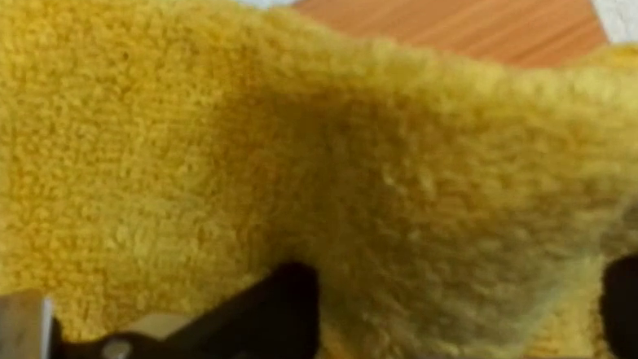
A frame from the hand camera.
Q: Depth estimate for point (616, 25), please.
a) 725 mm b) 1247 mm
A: a
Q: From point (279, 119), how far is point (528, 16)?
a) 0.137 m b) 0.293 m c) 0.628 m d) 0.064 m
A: d
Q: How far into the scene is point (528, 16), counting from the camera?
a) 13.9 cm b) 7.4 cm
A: a
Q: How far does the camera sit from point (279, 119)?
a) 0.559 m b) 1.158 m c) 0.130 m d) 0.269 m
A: c
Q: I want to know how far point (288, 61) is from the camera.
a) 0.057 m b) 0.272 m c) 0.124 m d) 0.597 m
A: c
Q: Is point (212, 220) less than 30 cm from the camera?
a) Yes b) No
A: a
